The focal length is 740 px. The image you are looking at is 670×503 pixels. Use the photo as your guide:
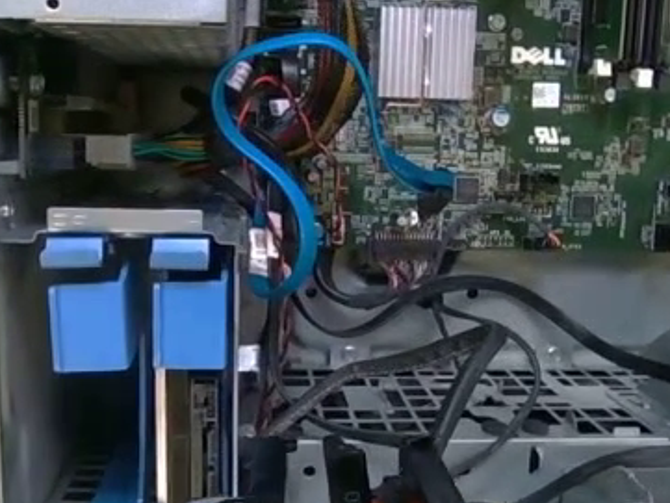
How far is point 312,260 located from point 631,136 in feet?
0.64

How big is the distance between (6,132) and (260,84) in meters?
0.10

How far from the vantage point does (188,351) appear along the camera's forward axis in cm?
21.2

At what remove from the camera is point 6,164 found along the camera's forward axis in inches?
8.03

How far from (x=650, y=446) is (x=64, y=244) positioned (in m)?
0.21

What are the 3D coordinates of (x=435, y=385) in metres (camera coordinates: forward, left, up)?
(0.351, -0.046, -0.063)

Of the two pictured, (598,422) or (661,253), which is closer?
(598,422)

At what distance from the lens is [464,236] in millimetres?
359

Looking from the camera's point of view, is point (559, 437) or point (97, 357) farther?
point (559, 437)

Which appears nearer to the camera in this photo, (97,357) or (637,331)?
(97,357)

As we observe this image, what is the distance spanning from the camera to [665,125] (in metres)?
0.36

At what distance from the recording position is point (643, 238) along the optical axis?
0.37 meters

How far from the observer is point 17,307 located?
0.714 feet

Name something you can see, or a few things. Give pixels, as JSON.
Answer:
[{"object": "blue cable", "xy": [223, 99]}]

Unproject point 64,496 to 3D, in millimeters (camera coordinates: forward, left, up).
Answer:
(271, 102, -93)

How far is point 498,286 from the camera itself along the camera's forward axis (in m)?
0.37

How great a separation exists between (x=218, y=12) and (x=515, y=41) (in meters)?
0.20

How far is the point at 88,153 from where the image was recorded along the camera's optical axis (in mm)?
250
